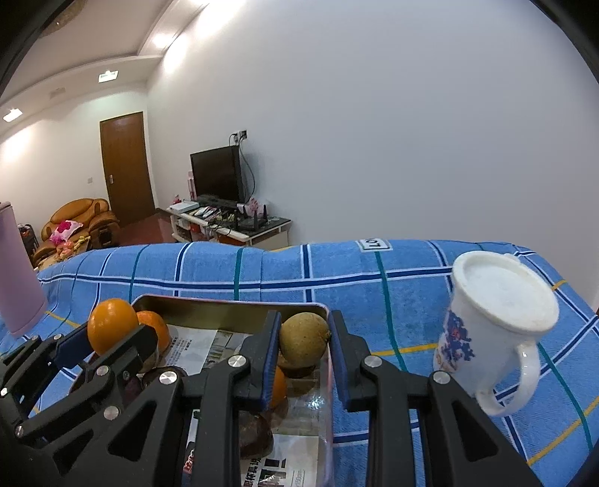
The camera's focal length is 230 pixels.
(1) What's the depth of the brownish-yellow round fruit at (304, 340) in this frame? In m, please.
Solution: The camera is 0.102 meters from the brownish-yellow round fruit at (304, 340).
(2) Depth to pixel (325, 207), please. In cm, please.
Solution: The depth is 134.5 centimeters.
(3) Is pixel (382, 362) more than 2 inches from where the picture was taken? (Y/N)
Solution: Y
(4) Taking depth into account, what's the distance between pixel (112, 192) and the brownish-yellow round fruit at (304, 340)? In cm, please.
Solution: Approximately 458.7 centimeters.
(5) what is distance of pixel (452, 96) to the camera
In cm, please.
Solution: 64.3 centimeters or so.
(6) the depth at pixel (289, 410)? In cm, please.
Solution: The depth is 14.6 centimeters.
